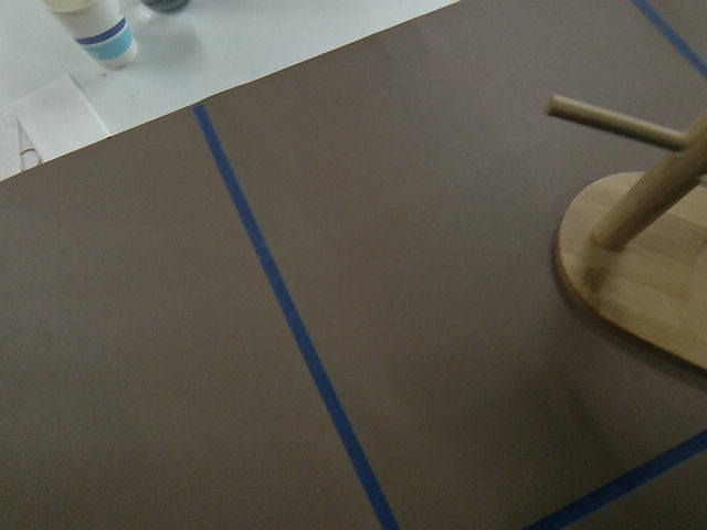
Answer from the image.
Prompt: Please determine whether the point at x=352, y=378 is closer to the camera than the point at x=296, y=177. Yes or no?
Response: yes

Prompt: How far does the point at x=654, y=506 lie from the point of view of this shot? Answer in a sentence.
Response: The point at x=654, y=506 lies at roughly 317 mm from the camera.

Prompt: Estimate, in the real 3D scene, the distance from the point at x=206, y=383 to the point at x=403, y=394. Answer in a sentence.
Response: A string stretched from the point at x=206, y=383 to the point at x=403, y=394 would measure 136 mm.

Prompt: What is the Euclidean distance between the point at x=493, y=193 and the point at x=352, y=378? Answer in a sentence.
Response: The actual distance between the point at x=493, y=193 and the point at x=352, y=378 is close to 177 mm.

